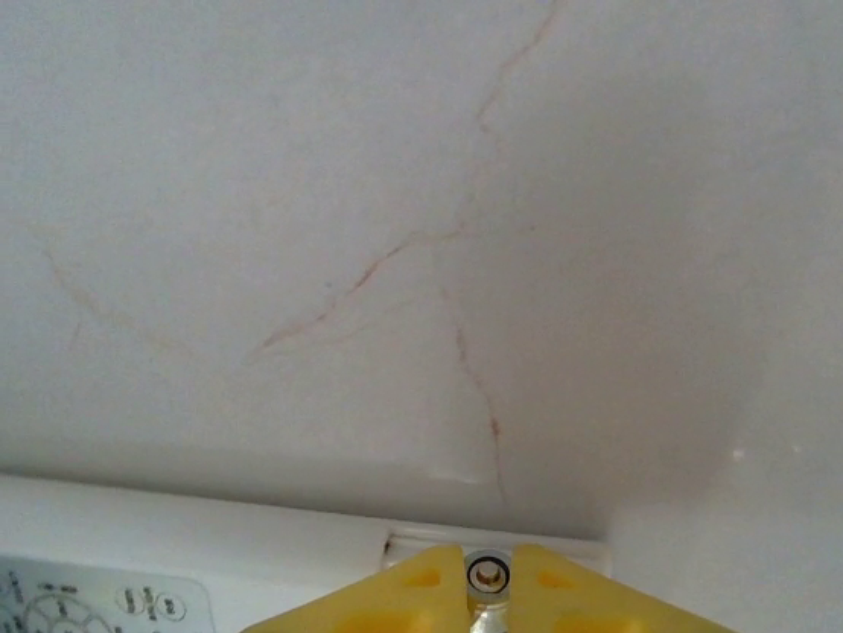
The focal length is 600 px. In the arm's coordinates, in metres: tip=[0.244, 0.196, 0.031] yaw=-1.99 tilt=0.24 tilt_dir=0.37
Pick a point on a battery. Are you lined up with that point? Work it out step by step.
Battery: at (489, 566)
Going straight down, the gripper lands at: (507, 521)
Gap right in the image ~ 0.001 m
Gap up in the image ~ 0.006 m (measured parallel to the ground, though from here the point appears below the landing spot)
Image right, in the arm's axes = (cos(yaw), sin(yaw)) = (cos(-1.99), sin(-1.99)) = (-0.407, -0.913)
Image up, in the arm's axes = (-sin(yaw), cos(yaw)) = (0.913, -0.407)
Move = gap right * image right + gap up * image up = 0.001 * (-0.407, -0.913) + 0.006 * (0.913, -0.407) = (0.005, -0.003) m
New position = tip + move = (0.244, 0.196) + (0.005, -0.003) = (0.249, 0.193) m
Length of the move = sqrt(0.005**2 + (-0.003)**2) = 0.006 m
Lined up (within 0.02 m)? 0.006 < 0.02, so yes
